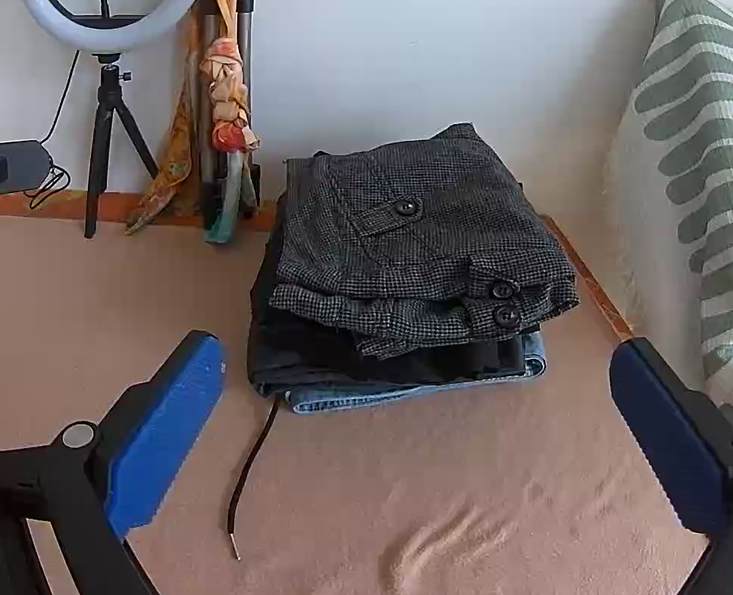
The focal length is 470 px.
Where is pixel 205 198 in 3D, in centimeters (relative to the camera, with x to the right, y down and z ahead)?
(-19.4, -11.2, 53.4)

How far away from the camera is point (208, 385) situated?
0.110m

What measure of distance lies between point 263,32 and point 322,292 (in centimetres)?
35.1

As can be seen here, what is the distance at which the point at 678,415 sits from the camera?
0.076 metres

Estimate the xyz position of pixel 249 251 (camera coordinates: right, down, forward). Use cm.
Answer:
(-14.0, -5.1, 54.9)

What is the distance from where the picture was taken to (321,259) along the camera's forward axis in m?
0.369

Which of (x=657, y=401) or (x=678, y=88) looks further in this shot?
(x=678, y=88)

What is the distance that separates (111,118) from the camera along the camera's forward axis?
19.06 inches

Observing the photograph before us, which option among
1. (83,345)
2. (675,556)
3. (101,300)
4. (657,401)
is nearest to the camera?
(657,401)

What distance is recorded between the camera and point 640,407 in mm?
90

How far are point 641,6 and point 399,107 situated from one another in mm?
376

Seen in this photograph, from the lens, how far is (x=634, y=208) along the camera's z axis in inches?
20.84

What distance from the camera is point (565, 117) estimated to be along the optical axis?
0.587 metres

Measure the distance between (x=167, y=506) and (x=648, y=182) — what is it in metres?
0.612

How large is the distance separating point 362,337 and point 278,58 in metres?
0.373

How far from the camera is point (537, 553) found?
1.013 feet

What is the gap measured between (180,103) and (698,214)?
657 mm

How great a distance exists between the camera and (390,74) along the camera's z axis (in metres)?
0.537

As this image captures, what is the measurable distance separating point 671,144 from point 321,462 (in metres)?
0.522

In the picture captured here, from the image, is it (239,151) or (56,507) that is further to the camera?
(239,151)

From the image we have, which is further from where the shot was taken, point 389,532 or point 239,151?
point 239,151

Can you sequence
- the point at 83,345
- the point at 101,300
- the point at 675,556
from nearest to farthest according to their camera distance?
the point at 675,556, the point at 83,345, the point at 101,300

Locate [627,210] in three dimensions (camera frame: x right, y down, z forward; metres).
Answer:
(0.338, -0.104, 0.540)
